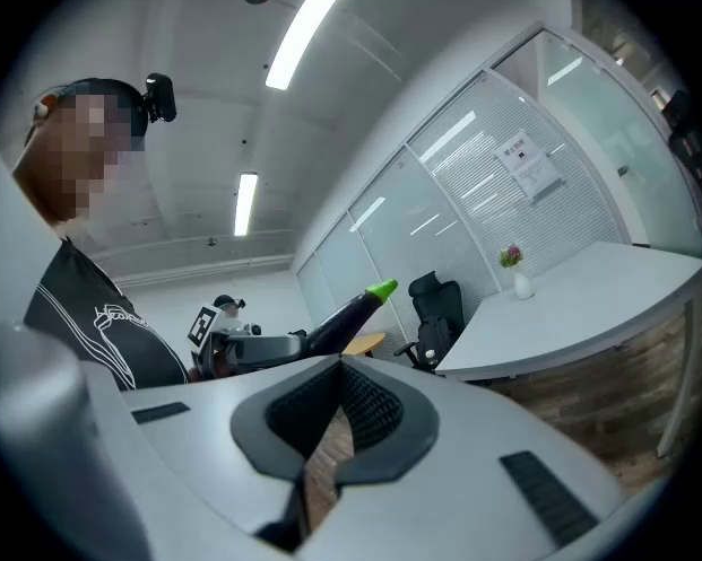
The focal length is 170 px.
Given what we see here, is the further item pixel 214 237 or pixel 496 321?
pixel 214 237

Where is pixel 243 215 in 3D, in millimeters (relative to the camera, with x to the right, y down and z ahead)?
(-1576, -960, 2155)

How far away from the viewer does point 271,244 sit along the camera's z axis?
391.5 centimetres

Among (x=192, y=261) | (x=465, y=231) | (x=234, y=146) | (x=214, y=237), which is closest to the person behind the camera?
(x=465, y=231)

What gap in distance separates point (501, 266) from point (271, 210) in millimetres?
3950

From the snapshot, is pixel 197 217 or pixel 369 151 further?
pixel 197 217

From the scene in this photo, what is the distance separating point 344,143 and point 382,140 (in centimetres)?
75.1

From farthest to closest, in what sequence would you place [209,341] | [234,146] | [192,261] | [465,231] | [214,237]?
1. [192,261]
2. [214,237]
3. [234,146]
4. [465,231]
5. [209,341]

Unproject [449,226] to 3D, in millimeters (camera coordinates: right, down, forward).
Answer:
(899, -490, 1397)

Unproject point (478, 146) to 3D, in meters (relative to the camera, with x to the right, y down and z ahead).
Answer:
(1.090, -1.124, 1.012)

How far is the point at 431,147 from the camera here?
131.4 cm

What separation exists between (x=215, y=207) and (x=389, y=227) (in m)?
3.210

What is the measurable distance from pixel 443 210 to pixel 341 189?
60.90 inches

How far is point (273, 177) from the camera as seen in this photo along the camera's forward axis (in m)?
2.670

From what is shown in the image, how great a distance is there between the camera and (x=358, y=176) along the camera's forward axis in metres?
2.063

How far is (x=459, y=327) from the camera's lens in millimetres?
1255

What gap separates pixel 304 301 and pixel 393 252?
106.66 inches

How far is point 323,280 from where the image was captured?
3.137 meters

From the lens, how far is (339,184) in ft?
7.751

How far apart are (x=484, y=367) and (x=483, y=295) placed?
1.057 meters

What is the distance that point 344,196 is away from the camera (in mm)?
2336

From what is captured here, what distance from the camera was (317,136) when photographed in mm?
2260
